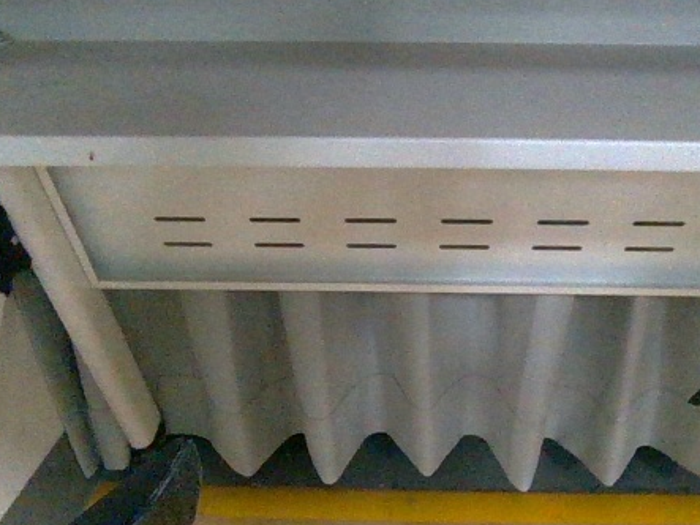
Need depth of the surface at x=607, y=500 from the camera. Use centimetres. approx. 74 centimetres
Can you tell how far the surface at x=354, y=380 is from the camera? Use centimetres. approx. 74 centimetres
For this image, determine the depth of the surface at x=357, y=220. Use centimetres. approx. 55 centimetres
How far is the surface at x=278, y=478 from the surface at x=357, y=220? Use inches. approx. 16 inches
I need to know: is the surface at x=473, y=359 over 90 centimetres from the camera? no
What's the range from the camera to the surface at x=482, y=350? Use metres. approx. 0.71 metres
